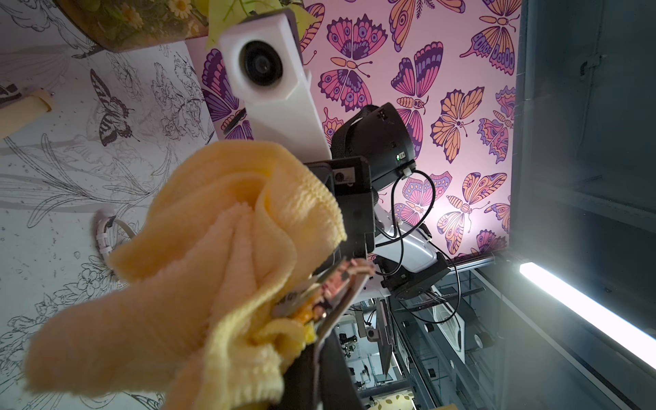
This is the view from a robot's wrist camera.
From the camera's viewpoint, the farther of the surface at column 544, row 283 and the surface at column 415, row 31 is the surface at column 544, row 283.
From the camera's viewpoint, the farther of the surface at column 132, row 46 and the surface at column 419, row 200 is the surface at column 419, row 200.
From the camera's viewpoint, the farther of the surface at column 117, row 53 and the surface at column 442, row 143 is the surface at column 442, row 143.
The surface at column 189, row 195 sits 7.8 centimetres from the camera.
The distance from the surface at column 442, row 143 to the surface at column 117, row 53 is 80.4 centimetres.
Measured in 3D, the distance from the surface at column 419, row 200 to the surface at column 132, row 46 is 79.5 centimetres.
